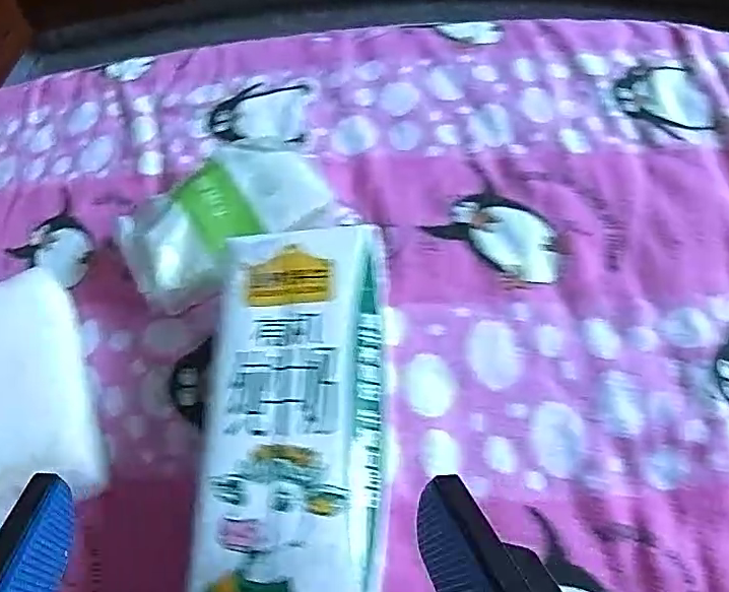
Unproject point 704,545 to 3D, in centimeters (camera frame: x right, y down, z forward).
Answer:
(10.9, 7.3, 16.3)

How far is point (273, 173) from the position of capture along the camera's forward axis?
0.235 m

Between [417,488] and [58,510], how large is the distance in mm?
116

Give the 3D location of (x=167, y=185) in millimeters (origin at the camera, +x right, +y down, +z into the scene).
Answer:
(-87, -51, 269)

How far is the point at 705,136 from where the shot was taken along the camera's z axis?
24.4 centimetres

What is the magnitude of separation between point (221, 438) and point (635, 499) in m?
0.127

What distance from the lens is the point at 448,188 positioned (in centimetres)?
24.7

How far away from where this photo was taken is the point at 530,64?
27.9cm

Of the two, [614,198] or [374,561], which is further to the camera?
[614,198]

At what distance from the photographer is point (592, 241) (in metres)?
0.226

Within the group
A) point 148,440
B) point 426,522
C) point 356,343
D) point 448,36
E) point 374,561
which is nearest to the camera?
point 426,522

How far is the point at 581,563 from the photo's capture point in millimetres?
167

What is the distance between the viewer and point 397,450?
195 millimetres

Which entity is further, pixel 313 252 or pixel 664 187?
pixel 664 187

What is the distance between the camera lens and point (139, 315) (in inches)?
9.22

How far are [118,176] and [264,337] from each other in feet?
0.486

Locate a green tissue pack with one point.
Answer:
[219,225]

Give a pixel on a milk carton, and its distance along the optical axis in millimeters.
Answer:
(295,430), 162 millimeters

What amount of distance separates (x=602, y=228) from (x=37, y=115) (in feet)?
0.987
